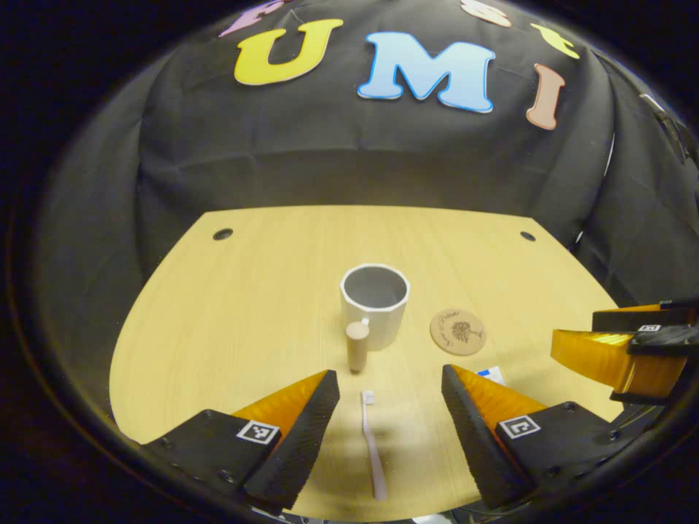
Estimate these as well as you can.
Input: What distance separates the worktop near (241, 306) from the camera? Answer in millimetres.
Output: I'd estimate 384 mm.
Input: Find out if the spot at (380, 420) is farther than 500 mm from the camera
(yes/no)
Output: no
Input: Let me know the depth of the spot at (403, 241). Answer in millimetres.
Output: 559 mm or so.
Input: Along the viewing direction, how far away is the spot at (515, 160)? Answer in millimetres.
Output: The spot at (515, 160) sits about 542 mm away.
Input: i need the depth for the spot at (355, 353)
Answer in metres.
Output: Roughly 0.231 m from the viewpoint.
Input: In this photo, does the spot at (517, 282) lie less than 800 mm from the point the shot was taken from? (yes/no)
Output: yes
